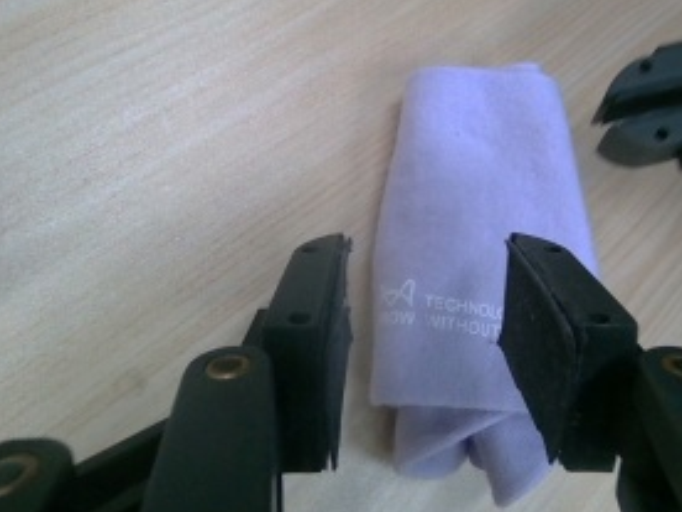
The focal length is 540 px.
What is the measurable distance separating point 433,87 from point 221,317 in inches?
3.10

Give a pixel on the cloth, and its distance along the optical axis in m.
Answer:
[478,196], 0.130 m

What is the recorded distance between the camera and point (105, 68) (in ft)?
0.396

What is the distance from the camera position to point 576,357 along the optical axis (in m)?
0.069

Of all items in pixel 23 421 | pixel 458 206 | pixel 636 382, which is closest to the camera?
pixel 636 382

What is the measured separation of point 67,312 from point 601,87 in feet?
0.593

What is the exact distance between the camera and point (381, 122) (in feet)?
0.483

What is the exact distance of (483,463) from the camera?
12.5 cm

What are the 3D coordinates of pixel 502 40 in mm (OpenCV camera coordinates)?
(52, -69, 168)

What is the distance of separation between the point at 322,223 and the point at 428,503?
7.9cm

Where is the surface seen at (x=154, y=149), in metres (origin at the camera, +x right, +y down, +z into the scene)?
(-0.042, -0.024, 0.123)

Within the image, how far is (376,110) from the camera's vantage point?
14.7 cm

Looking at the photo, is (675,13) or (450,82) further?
(675,13)

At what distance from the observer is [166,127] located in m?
0.125

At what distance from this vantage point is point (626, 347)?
68 mm

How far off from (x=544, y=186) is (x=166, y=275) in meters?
0.092

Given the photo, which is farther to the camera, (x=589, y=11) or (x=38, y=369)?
(x=589, y=11)

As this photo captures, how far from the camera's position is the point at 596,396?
70 millimetres
